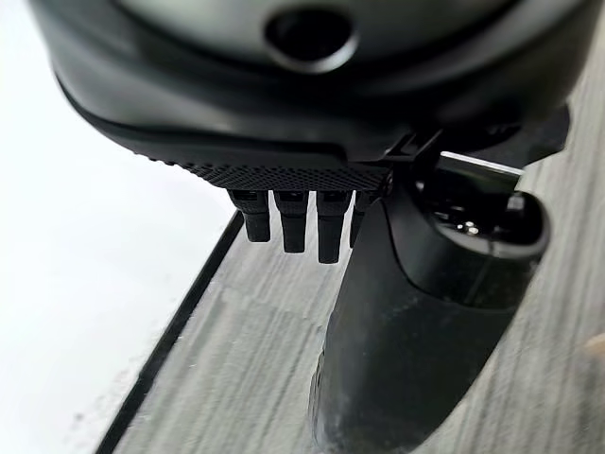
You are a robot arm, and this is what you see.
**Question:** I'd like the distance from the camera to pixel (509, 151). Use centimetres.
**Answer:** ~5.5 centimetres

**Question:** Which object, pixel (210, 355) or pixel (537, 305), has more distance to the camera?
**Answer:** Pixel (210, 355)

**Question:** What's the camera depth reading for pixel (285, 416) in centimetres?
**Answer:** ~57.1 centimetres

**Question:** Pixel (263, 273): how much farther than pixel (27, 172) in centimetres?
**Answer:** ~31.1 centimetres

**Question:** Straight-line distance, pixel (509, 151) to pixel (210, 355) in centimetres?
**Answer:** ~75.5 centimetres

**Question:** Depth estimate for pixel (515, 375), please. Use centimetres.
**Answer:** ~46.9 centimetres

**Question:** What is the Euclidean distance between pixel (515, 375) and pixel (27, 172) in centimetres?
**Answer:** ~82.5 centimetres

